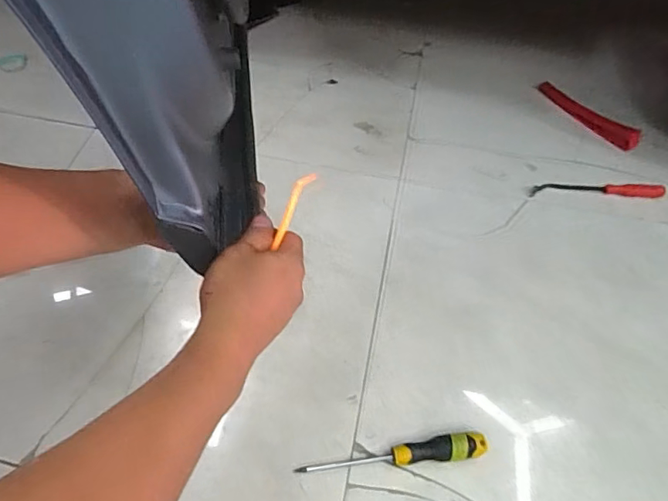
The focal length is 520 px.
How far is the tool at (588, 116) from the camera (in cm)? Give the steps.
Opposite edges: (536, 87), (639, 141)
Actual size parallel to the image plane ≈ 22.7 cm
Size in pixels = √((639 - 536)² + (141 - 87)²) = 116 px
Depth = focal length × actual size / size in pixels = 520 × 22.7 / 116 = 101.8 cm
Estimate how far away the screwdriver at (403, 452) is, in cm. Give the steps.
Opposite edges: (295, 468), (487, 449)
Actual size parallel to the image plane ≈ 23.3 cm
Size in pixels = √((487 - 295)² + (468 - 449)²) = 193 px
Depth = focal length × actual size / size in pixels = 520 × 23.3 / 193 = 62.8 cm
